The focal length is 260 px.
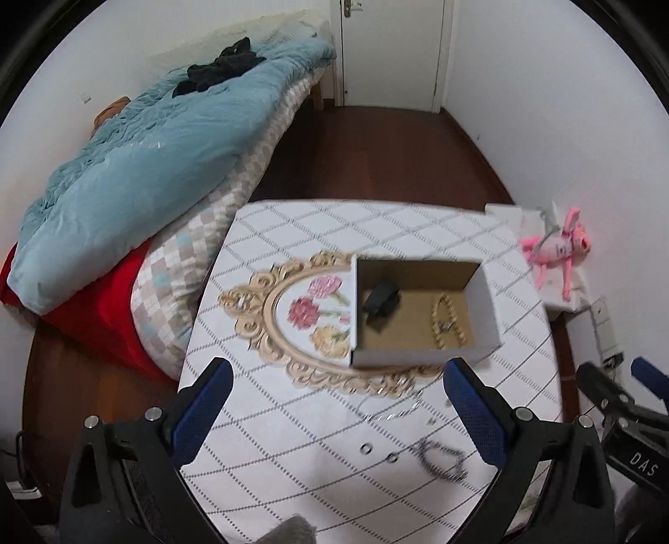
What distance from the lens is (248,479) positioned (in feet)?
0.754

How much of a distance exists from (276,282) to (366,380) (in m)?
0.191

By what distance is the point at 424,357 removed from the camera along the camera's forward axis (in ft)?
0.883

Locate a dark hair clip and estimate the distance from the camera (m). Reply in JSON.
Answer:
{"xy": [381, 298], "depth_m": 0.296}

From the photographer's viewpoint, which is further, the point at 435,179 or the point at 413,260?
the point at 435,179

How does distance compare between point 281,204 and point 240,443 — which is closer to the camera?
point 240,443

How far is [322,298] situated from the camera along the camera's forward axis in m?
0.361

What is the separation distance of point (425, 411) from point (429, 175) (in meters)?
1.271

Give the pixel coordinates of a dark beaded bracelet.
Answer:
[443, 458]

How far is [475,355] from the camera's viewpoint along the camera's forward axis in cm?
26.3

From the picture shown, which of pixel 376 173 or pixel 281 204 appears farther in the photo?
pixel 376 173

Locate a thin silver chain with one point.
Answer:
(393, 408)

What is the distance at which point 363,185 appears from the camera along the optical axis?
1169 millimetres

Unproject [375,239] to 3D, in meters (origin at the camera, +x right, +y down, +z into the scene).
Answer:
(0.065, -0.074, 0.415)

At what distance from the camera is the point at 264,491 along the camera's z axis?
22.2cm

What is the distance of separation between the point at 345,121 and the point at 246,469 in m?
1.967

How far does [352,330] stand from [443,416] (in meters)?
0.163

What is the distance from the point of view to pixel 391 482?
0.228 meters

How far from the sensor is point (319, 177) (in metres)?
1.212

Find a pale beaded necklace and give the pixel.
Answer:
[448,320]

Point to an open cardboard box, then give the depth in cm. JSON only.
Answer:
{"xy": [422, 312], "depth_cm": 34.2}

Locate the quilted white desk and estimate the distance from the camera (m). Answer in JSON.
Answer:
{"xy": [318, 423], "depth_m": 0.272}

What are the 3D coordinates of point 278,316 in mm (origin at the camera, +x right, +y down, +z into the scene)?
(-80, 44, 348)
